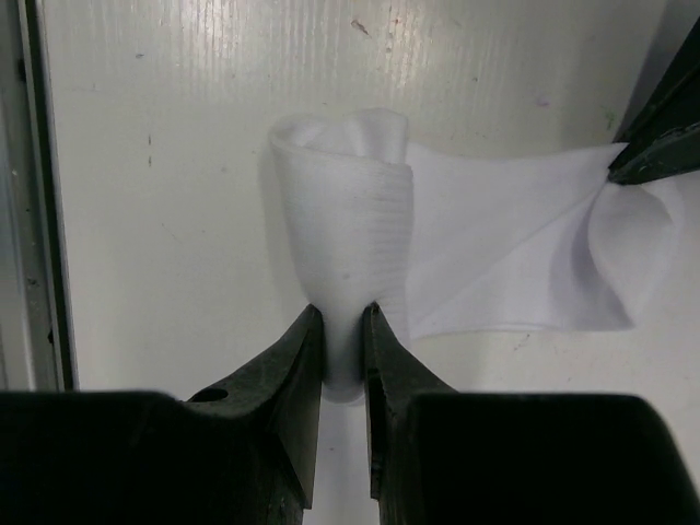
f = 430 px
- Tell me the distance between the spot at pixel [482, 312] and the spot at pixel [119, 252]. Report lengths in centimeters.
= 15.4
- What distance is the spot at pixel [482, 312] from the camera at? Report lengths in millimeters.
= 191
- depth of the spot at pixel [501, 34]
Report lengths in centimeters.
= 16.2
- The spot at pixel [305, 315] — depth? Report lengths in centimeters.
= 13.1
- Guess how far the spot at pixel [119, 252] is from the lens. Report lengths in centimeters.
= 17.0
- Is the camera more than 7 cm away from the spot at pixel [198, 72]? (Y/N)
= Y
